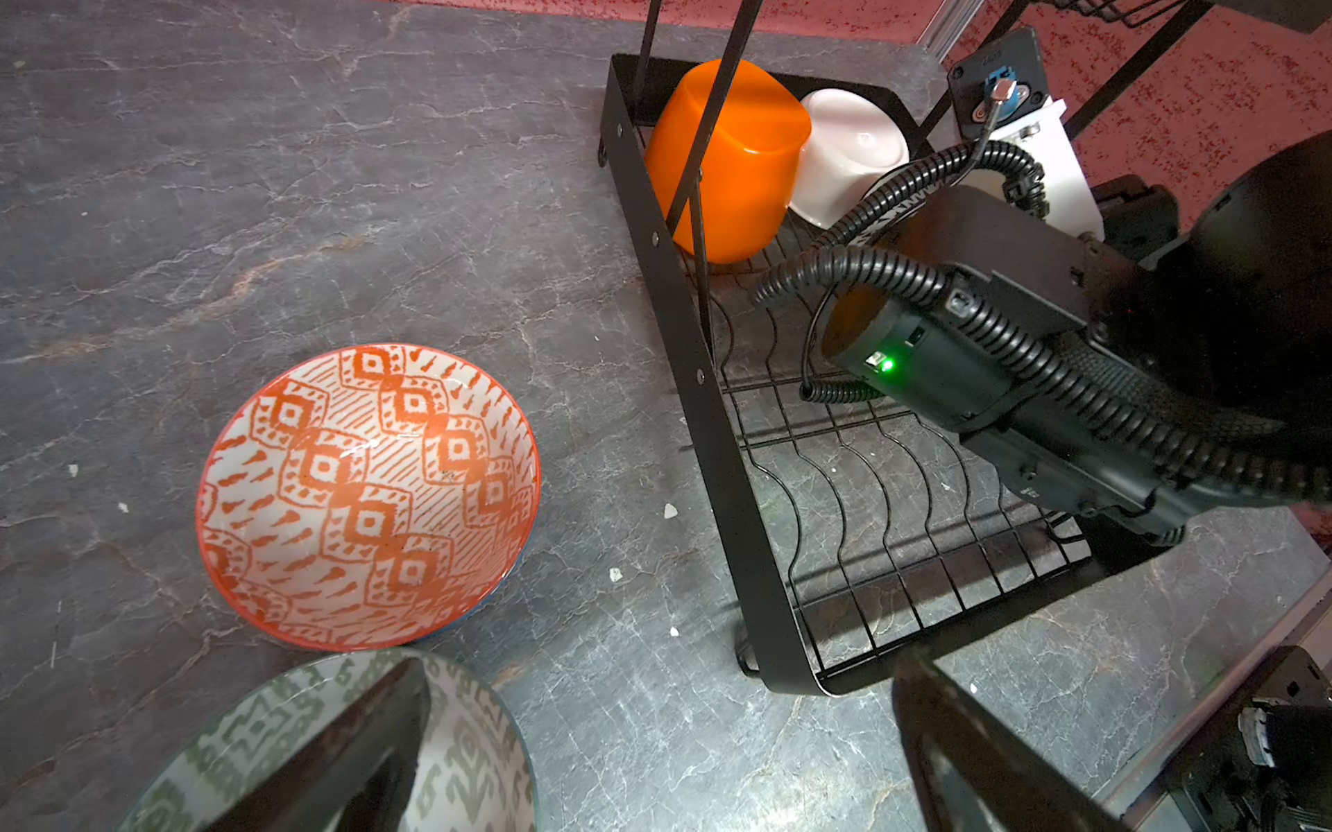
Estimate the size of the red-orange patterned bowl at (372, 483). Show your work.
True size ≈ 11.5 cm
Edges: (341, 351), (396, 644)
Apparent size = √((396 - 341)² + (644 - 351)²) = 298 px
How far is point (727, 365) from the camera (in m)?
0.343
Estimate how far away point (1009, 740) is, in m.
0.069
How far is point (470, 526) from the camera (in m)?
0.226
